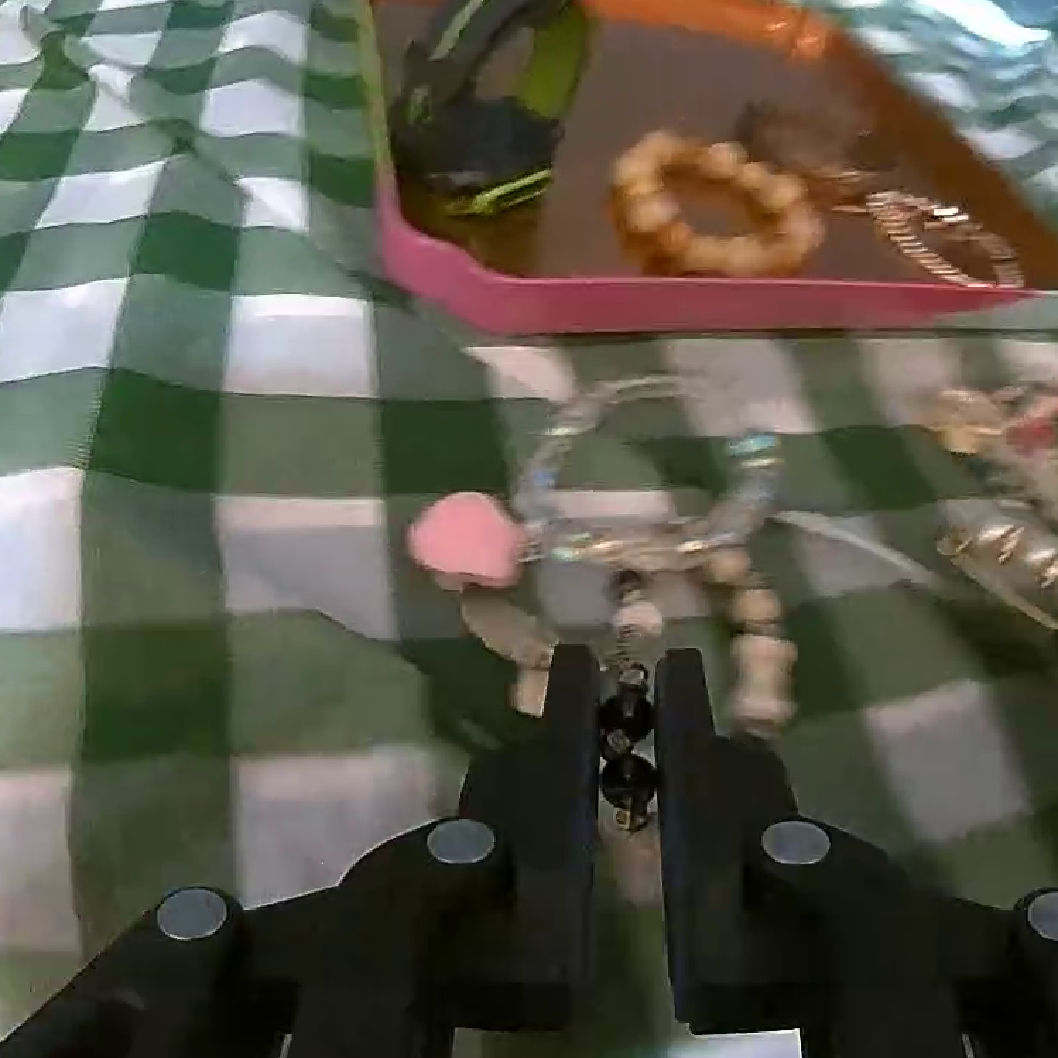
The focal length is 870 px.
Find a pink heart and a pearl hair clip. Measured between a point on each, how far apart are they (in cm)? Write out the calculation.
Pink heart: pixel (461, 537), depth ≈ 15.7 cm
Pearl hair clip: pixel (1021, 565), depth ≈ 17.9 cm
Difference in the image plane ≈ 12.0 cm
Depth difference = 17.9 - 15.7 = 2.2 cm
Total distance = √(difference in the image plane² + depth difference²) = √(12.0² + 2.2²) = 12.2 cm
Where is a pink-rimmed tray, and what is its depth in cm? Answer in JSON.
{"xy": [461, 284], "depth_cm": 19.9}
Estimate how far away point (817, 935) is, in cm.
6.4
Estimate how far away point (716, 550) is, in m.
0.177
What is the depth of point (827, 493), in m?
0.199
